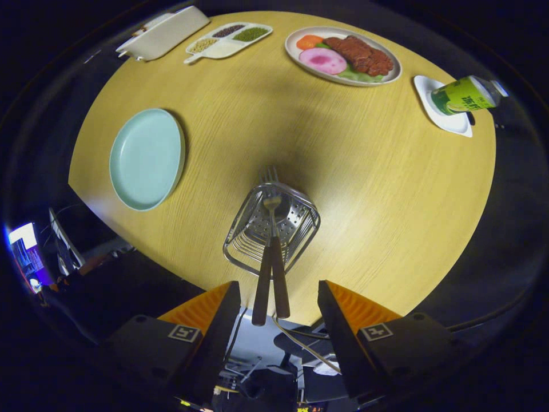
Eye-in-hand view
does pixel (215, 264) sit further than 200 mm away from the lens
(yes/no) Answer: yes
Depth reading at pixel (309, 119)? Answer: around 244 mm
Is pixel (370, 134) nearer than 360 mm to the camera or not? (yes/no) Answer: yes
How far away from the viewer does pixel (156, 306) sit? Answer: around 248 mm
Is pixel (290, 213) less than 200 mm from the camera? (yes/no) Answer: no
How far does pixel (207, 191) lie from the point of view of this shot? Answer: around 282 mm
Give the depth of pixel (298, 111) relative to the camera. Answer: around 244 mm
